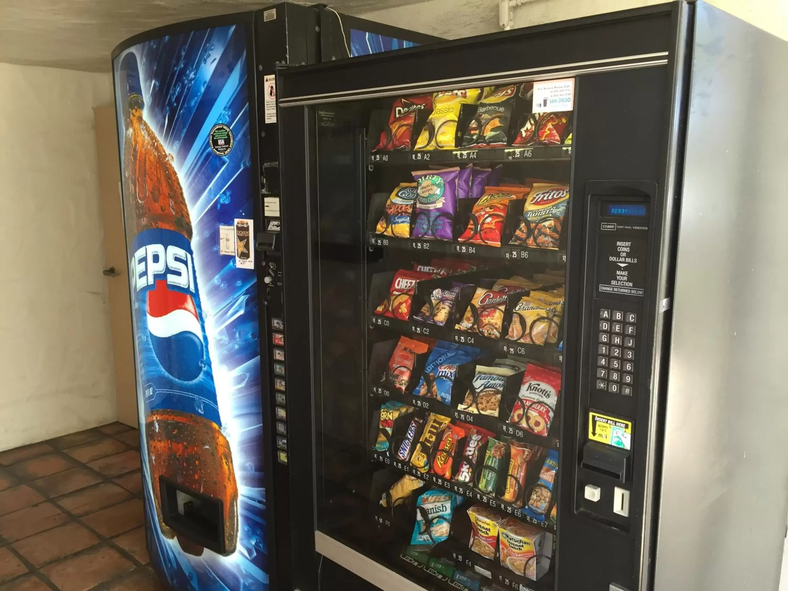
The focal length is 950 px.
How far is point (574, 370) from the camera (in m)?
2.063
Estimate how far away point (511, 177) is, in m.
2.532
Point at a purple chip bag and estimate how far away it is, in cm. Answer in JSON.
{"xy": [436, 203], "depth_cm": 256.0}
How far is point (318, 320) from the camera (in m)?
2.651
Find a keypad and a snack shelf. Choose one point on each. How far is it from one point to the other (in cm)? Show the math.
Keypad: pixel (616, 351), depth ≈ 200.1 cm
Snack shelf: pixel (473, 154), depth ≈ 227.9 cm
Gap across the image ≈ 53.7 cm
Depth gap = 227.9 − 200.1 = 27.8 cm
Total distance = √(gap across the image² + depth gap²) = √(53.7² + 27.8²) = 60.5 cm
